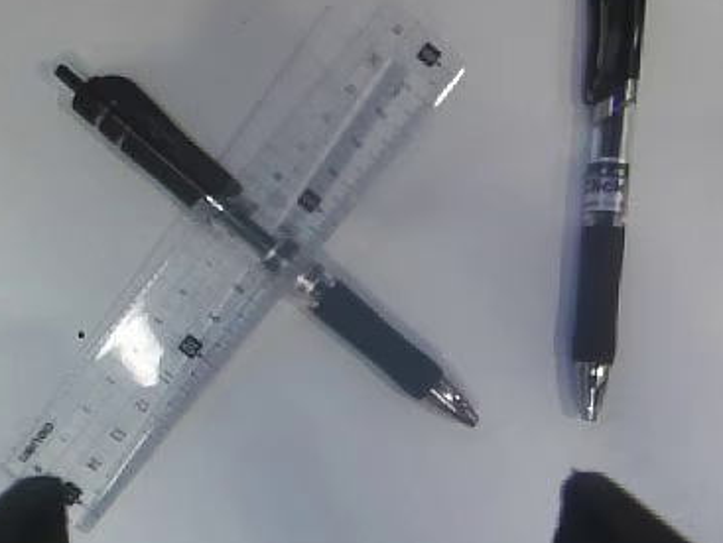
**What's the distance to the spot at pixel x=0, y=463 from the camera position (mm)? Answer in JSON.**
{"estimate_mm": 249}

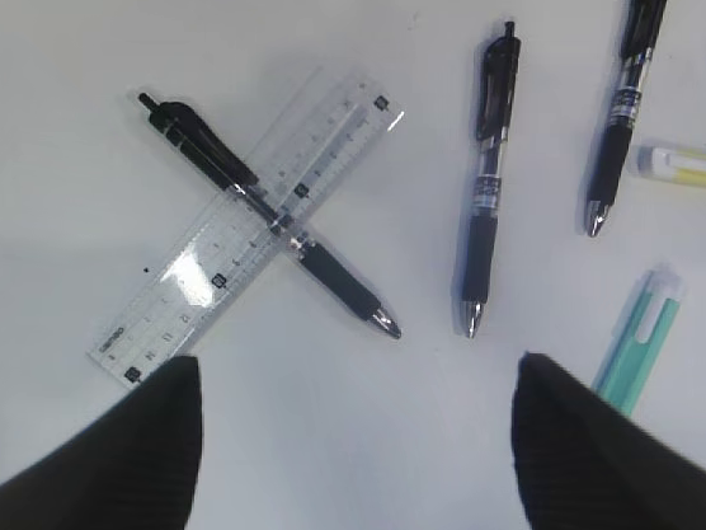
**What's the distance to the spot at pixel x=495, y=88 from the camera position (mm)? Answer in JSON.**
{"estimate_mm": 284}

